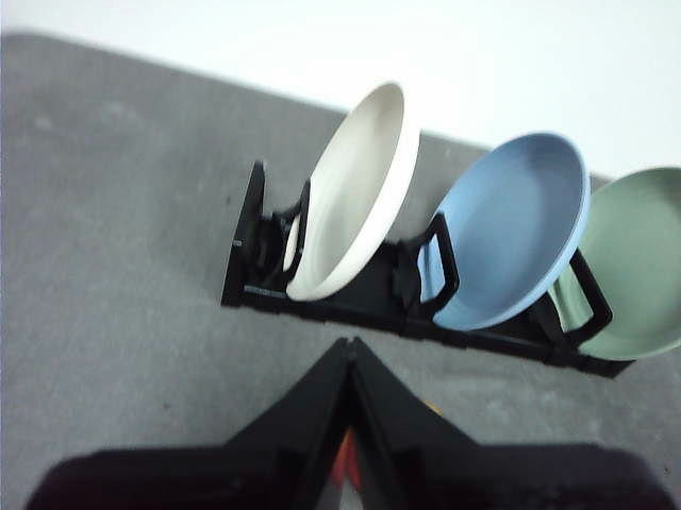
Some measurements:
With respect to the gripper tips, the lateral displacement of the blue plate at column 516, row 209 is 157 mm to the right.
As far as I can tell, the blue plate at column 516, row 209 is 455 mm from the camera.
